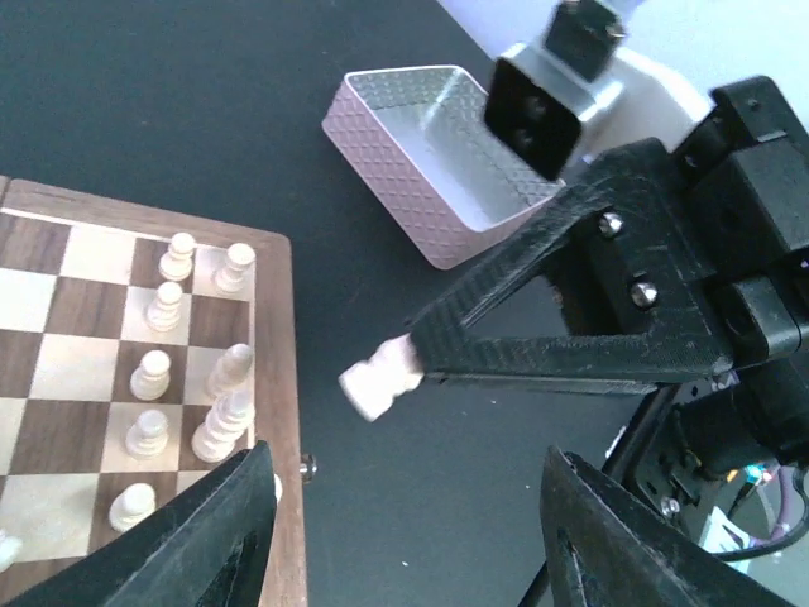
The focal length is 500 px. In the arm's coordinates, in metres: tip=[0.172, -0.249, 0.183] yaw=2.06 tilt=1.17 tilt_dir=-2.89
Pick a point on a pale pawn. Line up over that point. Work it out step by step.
Pale pawn: at (231, 414)
Going straight down, the gripper lands at: (219, 593)
Gap right in the picture ≈ -0.022 m (measured parallel to the ground, though from here the point appears right of the landing spot)
Gap up in the picture ≈ 0.049 m
Picture right, in the arm's axes = (cos(yaw), sin(yaw)) = (cos(2.06), sin(2.06)) = (-0.470, 0.883)
Picture up, in the arm's axes = (-sin(yaw), cos(yaw)) = (-0.883, -0.470)
Move = gap right × picture right + gap up × picture up = -0.022 × (-0.470, 0.883) + 0.049 × (-0.883, -0.470) = (-0.033, -0.042) m
Goal = tip + move = (0.172, -0.249) + (-0.033, -0.042) = (0.139, -0.291) m
Distance to move = √((-0.033)² + (-0.042)²) = 0.053 m
Lined up already (within 0.02 m)? 0.053 ≥ 0.02, so no
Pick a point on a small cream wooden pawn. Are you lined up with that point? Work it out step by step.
Small cream wooden pawn: at (147, 436)
Going straight down, the gripper lands at: (219, 593)
Gap right in the picture ≈ -0.049 m
Gap up in the picture ≈ 0.045 m
Picture right, in the arm's axes = (cos(yaw), sin(yaw)) = (cos(2.06), sin(2.06)) = (-0.470, 0.883)
Picture up, in the arm's axes = (-sin(yaw), cos(yaw)) = (-0.883, -0.470)
Move = gap right × picture right + gap up × picture up = -0.049 × (-0.470, 0.883) + 0.045 × (-0.883, -0.470) = (-0.017, -0.064) m
Goal = tip + move = (0.172, -0.249) + (-0.017, -0.064) = (0.155, -0.313) m
Distance to move = √((-0.017)² + (-0.064)²) = 0.066 m
Lined up (within 0.02 m)? 0.066 ≥ 0.02, so no
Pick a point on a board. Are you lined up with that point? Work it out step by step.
Board: at (80, 253)
Going straight down, the gripper lands at: (219, 593)
Gap right in the picture ≈ -0.105 m
Gap up in the picture ≈ 0.135 m
Picture right, in the arm's axes = (cos(yaw), sin(yaw)) = (cos(2.06), sin(2.06)) = (-0.470, 0.883)
Picture up, in the arm's axes = (-sin(yaw), cos(yaw)) = (-0.883, -0.470)
Move = gap right × picture right + gap up × picture up = -0.105 × (-0.470, 0.883) + 0.135 × (-0.883, -0.470) = (-0.070, -0.156) m
Goal = tip + move = (0.172, -0.249) + (-0.070, -0.156) = (0.102, -0.405) m
Distance to move = √((-0.070)² + (-0.156)²) = 0.171 m
Lined up (within 0.02 m)? 0.171 ≥ 0.02, so no
